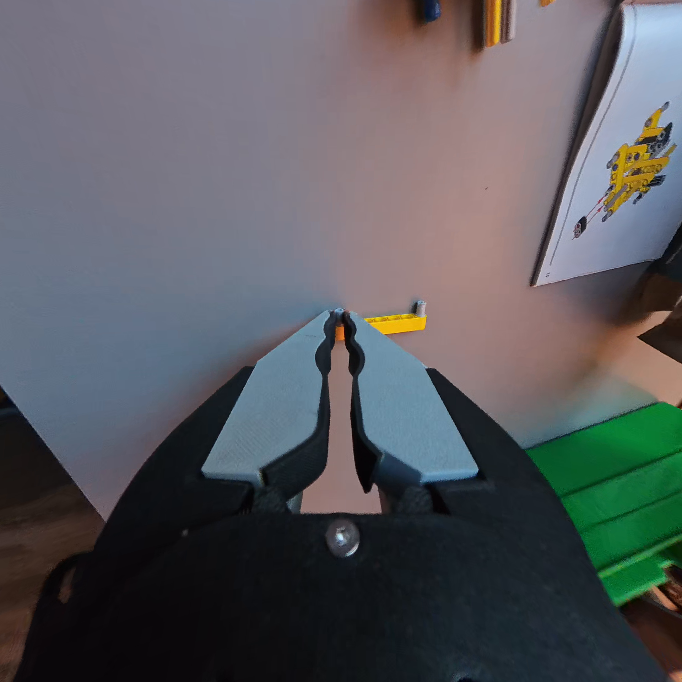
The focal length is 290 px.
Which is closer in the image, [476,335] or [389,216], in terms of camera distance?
[389,216]

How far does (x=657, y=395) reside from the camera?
1.028ft

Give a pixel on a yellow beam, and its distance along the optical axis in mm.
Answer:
[396, 324], 161 mm

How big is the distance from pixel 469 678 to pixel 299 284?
0.13 meters

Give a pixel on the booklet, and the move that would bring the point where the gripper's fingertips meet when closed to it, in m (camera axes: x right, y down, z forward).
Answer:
[627,166], offset (0.152, -0.079, -0.001)

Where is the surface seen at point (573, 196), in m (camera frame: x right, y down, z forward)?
(0.124, -0.077, 0.153)

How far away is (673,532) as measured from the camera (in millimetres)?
214

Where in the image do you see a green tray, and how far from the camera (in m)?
[620, 487], 0.248 m

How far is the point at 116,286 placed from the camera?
4.70 inches

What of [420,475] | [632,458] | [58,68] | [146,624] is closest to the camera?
[146,624]

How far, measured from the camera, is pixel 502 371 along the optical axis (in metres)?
0.22

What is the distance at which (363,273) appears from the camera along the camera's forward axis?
0.15 metres

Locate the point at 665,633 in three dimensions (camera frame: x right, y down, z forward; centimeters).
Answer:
(59.7, 54.0, 52.7)

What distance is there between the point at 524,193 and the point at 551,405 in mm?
204

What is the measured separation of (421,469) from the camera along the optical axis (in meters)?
0.07

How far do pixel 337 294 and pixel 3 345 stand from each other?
144 millimetres

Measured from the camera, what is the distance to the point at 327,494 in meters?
0.24

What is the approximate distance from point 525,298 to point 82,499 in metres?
1.56

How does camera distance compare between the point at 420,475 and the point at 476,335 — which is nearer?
the point at 420,475

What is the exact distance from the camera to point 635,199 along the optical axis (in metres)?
0.17
